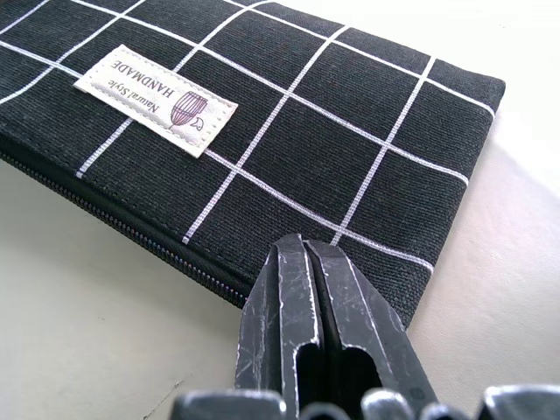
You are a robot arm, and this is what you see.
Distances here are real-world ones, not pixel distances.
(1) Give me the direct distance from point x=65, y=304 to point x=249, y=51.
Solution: Around 117 mm, point to point.
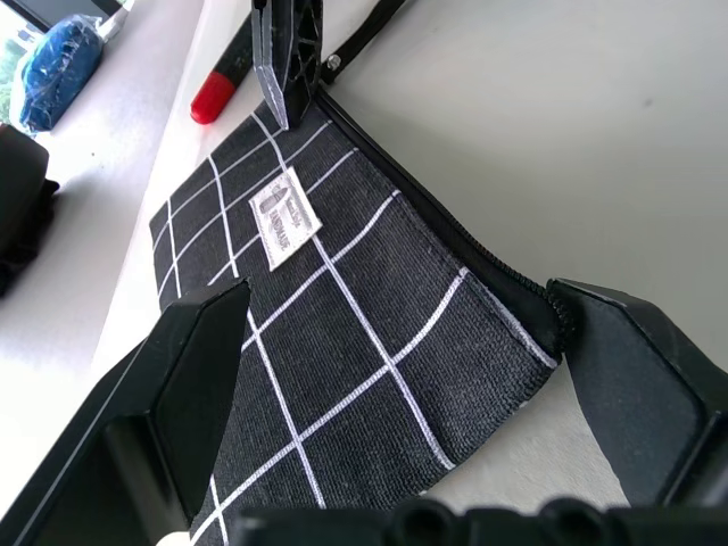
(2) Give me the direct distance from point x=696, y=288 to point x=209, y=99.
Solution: Around 278 mm, point to point.
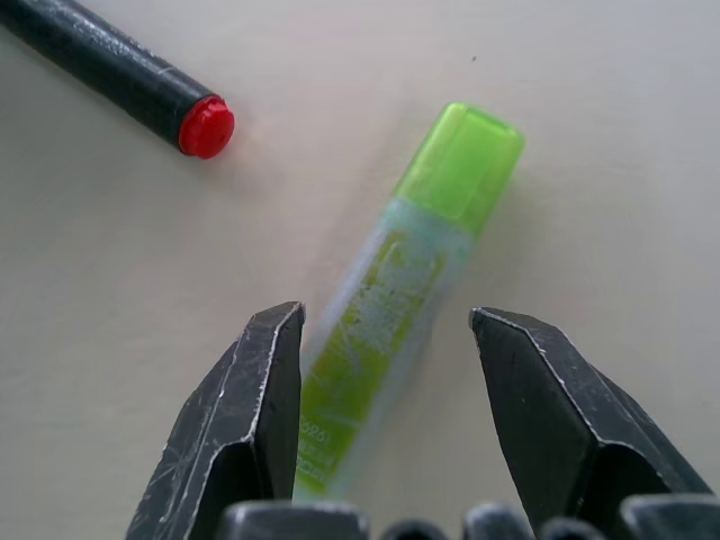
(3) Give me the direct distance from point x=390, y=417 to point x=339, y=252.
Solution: Around 47 mm, point to point.
